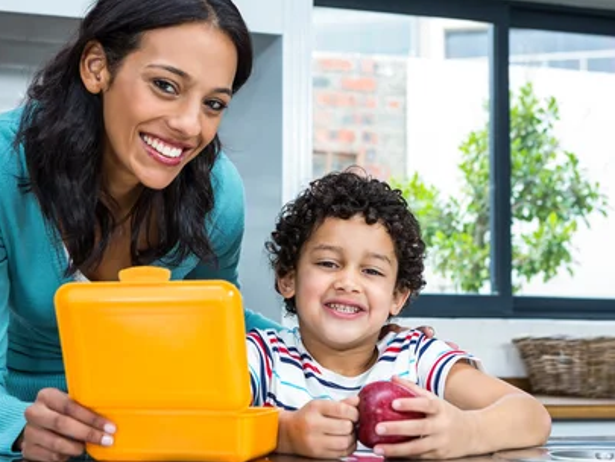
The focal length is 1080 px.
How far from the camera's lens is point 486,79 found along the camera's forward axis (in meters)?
3.50

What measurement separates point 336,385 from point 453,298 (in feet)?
6.33

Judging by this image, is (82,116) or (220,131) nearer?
(82,116)

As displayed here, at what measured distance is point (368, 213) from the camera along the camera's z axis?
5.12 ft

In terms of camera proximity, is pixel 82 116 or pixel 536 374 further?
pixel 536 374

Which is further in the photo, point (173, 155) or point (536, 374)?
point (536, 374)

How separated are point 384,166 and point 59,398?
2.65 metres

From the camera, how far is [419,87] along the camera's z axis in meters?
3.49

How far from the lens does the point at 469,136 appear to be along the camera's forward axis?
3499mm

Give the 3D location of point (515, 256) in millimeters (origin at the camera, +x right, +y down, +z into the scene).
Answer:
(677, 82, 3543)

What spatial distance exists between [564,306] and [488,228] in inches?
14.0

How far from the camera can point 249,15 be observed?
2504 millimetres

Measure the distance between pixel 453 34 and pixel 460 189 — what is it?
20.1 inches

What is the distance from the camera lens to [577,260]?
143 inches

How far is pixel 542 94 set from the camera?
363cm

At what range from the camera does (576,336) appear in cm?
322

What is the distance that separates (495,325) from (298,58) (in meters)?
1.12

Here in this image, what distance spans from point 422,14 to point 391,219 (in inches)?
75.2

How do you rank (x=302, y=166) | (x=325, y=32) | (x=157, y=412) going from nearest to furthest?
(x=157, y=412), (x=302, y=166), (x=325, y=32)

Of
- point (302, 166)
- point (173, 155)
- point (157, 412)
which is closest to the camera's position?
point (157, 412)

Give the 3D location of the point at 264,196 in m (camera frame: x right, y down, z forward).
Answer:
(-0.10, -0.08, 2.54)

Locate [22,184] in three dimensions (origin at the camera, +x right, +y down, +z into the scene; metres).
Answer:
(-0.39, -0.06, 1.47)

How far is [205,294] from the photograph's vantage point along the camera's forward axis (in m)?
0.92
